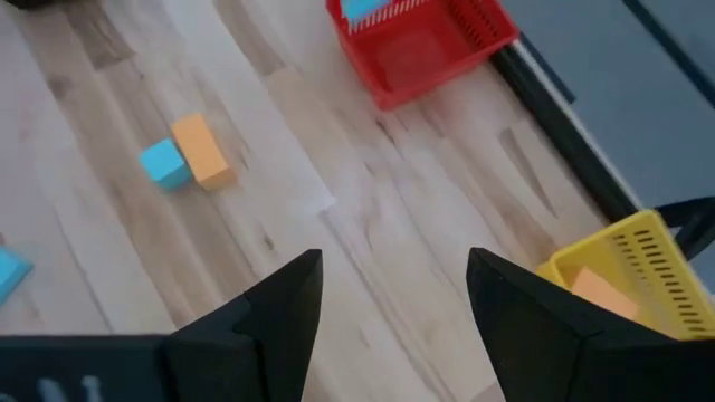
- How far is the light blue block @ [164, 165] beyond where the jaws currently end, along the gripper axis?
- approximately 20.2 cm
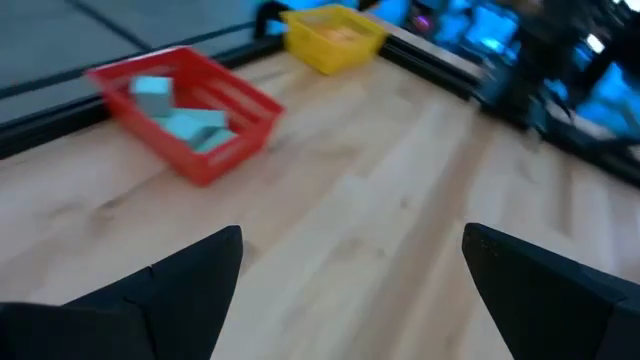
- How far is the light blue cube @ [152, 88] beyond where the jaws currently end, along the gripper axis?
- approximately 23.0 cm
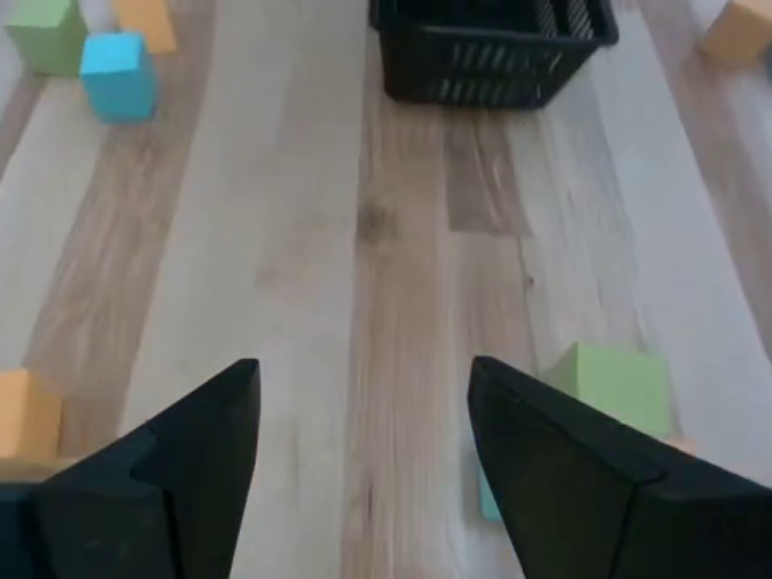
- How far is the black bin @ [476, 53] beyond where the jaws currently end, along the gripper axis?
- approximately 17.9 cm
